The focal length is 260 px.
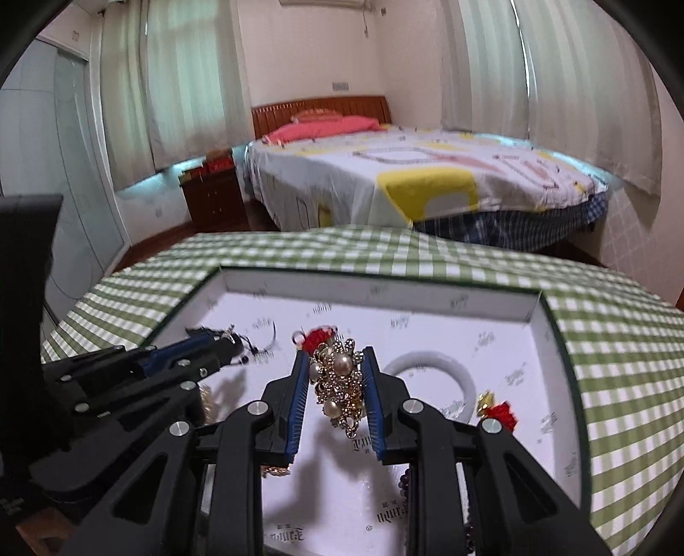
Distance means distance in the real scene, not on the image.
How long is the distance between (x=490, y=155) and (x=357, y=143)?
50.6 centimetres

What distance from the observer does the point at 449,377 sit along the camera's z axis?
0.539ft

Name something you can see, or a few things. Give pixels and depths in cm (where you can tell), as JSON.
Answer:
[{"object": "red charm", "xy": [498, 411], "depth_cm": 12.7}, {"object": "tray", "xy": [385, 287], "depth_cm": 22.2}, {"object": "white bangle", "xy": [445, 377]}]

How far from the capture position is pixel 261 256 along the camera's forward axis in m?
0.337

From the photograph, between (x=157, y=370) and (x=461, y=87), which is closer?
(x=157, y=370)

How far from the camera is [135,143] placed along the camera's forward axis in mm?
1410

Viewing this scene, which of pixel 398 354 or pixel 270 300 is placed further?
pixel 270 300

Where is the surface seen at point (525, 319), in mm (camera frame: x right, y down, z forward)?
(172, 23, 188)

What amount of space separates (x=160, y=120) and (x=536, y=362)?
246.5 centimetres

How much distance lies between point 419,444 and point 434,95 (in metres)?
2.395

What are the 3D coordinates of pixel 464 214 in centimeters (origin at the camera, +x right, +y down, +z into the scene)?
(24.6, -14.9, 43.2)

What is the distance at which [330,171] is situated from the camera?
50.0cm

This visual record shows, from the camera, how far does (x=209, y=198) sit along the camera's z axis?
1.749 m

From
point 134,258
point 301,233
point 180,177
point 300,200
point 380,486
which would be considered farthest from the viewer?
point 134,258

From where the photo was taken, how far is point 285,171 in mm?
834

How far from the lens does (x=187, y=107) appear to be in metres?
1.497

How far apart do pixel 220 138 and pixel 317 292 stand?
2.200m

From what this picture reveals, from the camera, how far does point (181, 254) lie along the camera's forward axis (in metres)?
0.397
